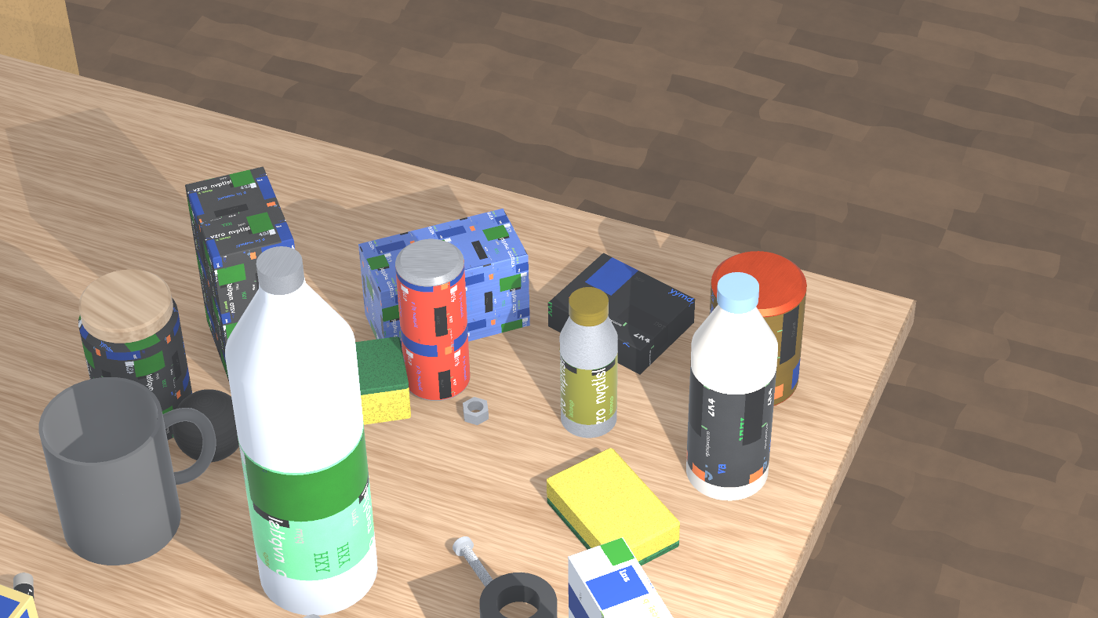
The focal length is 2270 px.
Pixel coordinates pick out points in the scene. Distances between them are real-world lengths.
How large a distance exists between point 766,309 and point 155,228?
56.8cm

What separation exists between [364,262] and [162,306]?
0.619 feet

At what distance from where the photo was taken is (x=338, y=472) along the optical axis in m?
1.571

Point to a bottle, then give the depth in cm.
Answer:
[302,442], 153.7 cm

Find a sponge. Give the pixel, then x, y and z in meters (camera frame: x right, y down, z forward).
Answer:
[612, 507], at (0.048, 0.148, 1.700)

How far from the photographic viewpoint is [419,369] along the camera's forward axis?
1794mm

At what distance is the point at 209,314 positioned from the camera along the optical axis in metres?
1.852

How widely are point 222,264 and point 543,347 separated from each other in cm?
28.6

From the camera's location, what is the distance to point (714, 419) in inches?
66.24

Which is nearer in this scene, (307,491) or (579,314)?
(307,491)

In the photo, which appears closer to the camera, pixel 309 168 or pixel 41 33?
pixel 309 168

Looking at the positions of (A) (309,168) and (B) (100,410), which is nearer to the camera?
(B) (100,410)

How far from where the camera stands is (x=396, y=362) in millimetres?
1795

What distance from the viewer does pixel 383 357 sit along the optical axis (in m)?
1.800

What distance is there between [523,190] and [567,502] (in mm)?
1713

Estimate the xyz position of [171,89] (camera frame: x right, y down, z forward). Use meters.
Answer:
(-0.595, -0.346, 3.574)

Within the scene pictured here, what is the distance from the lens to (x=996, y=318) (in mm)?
3173

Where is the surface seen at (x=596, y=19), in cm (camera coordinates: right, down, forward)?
(7.7, -47.0, 369.2)

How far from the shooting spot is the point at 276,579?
5.408 ft
